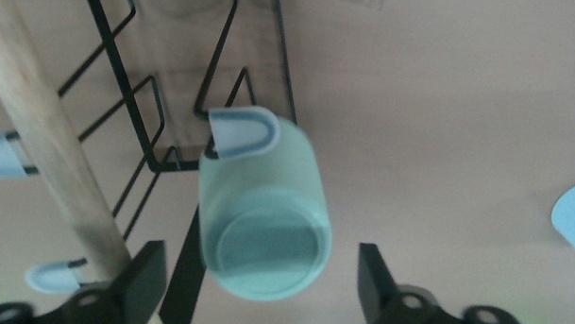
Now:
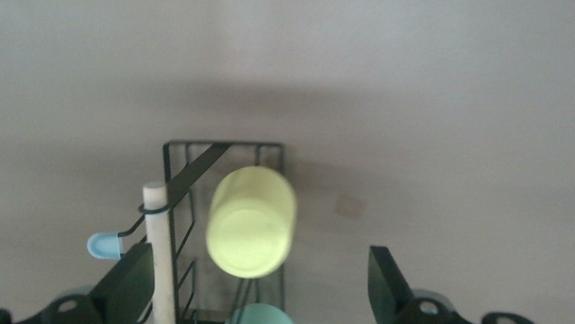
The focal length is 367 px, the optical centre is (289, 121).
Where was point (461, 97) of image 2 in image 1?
out of view
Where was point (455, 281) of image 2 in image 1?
[518, 85]
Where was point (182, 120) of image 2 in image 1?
out of view
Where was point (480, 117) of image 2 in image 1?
out of view
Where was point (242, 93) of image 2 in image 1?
out of view
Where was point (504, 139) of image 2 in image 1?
out of view
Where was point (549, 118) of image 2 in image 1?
out of view
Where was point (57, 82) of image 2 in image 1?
out of view
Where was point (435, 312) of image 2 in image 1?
on the gripper
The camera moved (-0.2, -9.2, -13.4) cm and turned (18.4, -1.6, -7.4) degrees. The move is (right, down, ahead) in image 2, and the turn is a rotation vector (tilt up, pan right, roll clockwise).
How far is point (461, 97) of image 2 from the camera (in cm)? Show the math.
Same point in image 1: out of view, so can't triangulate
Depth ≈ 36.6 cm
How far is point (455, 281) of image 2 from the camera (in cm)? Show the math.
Same point in image 1: (518, 85)
Lens distortion: small
With the camera's turn undone = (518, 85) rotated by (-18.4, 1.6, 7.4) degrees = (536, 237)
Shift in x = 536 - 455 = 81 px
Pixels from centre = 536 - 289 = 247 px
Depth = (focal length · move right - pixels from centre · move ahead) / shift = (367 · (-0.2) - 247 · (-13.4)) / 81 = (-73.4 - (-3309.8)) / 81 = 3236.4 / 81 = 40.0 cm
